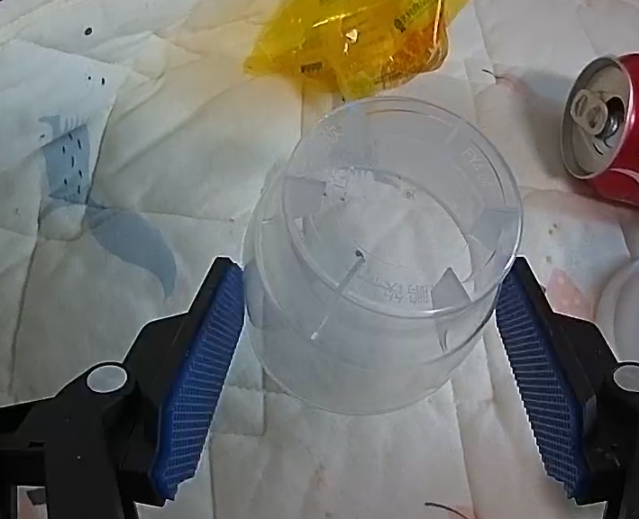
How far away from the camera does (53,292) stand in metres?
0.170

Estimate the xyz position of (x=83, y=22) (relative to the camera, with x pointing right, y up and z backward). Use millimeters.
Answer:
(-79, 72, -157)

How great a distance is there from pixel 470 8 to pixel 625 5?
0.142m

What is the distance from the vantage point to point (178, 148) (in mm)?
200

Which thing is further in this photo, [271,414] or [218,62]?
[218,62]

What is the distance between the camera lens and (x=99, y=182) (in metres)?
0.188

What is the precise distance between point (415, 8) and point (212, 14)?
84mm

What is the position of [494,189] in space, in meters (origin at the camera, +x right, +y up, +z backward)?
(0.035, 0.013, -0.106)

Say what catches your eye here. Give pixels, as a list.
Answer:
- clear plastic cup (385, 249)

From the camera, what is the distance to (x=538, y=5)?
11.46 inches

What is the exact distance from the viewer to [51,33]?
14.9 centimetres

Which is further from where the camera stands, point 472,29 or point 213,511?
point 472,29

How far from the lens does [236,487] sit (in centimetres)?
15.7

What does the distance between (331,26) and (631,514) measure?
0.185 meters

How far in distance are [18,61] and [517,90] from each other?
0.725 feet

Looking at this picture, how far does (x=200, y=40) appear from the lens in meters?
0.211

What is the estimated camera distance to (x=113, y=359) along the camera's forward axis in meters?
0.166
